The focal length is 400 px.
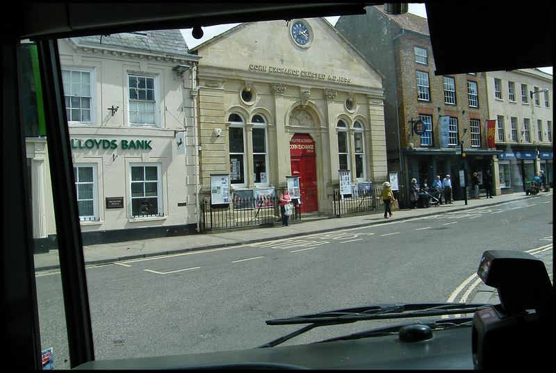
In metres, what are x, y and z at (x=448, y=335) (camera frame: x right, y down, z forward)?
(0.89, 0.78, 2.08)

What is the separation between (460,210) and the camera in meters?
14.3

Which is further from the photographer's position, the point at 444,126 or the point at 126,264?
the point at 444,126

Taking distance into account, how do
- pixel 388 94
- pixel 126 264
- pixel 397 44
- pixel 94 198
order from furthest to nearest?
pixel 388 94, pixel 397 44, pixel 94 198, pixel 126 264

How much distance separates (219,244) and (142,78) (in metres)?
6.81

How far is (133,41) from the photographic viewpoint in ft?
44.4

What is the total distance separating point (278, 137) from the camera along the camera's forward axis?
18125 millimetres

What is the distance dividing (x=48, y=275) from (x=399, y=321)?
2.69 m

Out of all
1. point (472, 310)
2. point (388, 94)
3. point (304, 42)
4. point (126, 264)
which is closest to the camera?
point (472, 310)

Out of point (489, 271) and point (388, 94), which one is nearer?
point (489, 271)

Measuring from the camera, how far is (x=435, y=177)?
23.6 metres

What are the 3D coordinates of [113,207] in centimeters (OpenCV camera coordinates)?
(-539, 68, 1309)

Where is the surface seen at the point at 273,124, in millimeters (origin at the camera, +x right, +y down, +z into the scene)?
(-206, -2816, 18188)

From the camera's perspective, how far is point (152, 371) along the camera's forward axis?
115 cm

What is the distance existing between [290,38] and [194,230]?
9.64 m

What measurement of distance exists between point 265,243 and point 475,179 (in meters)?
6.41

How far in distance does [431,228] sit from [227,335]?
9.25 meters

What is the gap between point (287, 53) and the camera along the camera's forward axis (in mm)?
18188

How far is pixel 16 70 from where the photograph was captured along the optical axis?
121 centimetres

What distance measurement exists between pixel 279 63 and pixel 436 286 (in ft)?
47.7

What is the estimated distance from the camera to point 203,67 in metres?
16.1

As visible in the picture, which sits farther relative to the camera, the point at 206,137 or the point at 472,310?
the point at 206,137

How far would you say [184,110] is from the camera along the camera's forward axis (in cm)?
1534
